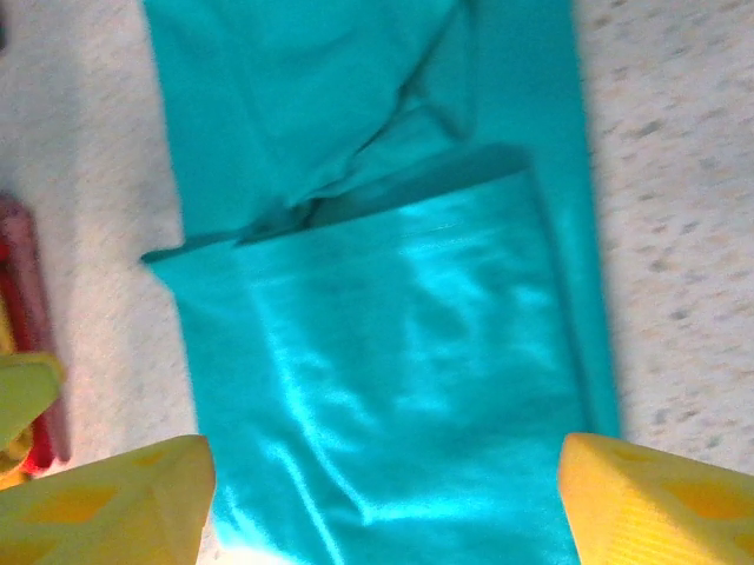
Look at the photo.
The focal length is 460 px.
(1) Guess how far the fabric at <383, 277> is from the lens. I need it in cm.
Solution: 19.2 centimeters
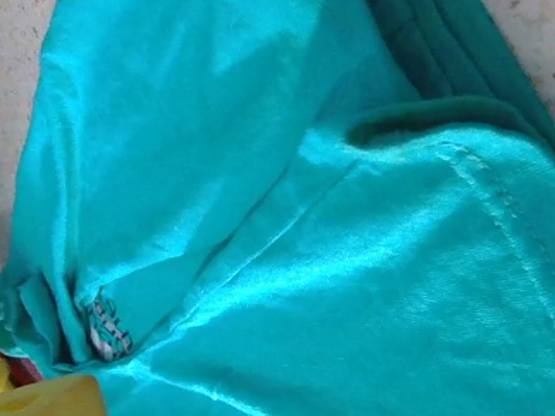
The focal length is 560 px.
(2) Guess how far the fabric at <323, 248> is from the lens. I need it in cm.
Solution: 15.3 centimeters
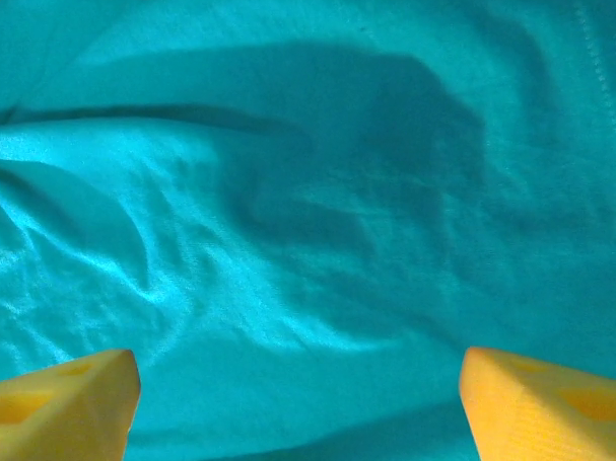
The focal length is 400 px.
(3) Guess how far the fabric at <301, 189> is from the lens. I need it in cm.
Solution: 15.9 centimeters
